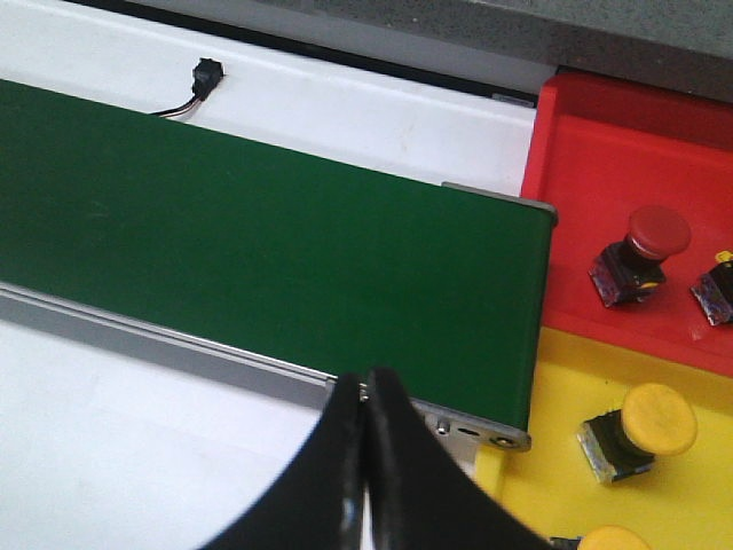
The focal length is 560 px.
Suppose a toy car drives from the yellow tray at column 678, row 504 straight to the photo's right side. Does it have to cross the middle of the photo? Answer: no
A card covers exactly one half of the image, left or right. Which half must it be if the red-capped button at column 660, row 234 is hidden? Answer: right
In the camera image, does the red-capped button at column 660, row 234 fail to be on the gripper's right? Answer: no
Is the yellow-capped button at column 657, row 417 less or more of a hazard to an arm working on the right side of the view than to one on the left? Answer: more
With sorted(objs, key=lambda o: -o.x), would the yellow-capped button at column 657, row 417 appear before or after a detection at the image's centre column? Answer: before
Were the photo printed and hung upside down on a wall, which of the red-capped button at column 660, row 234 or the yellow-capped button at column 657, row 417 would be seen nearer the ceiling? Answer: the yellow-capped button
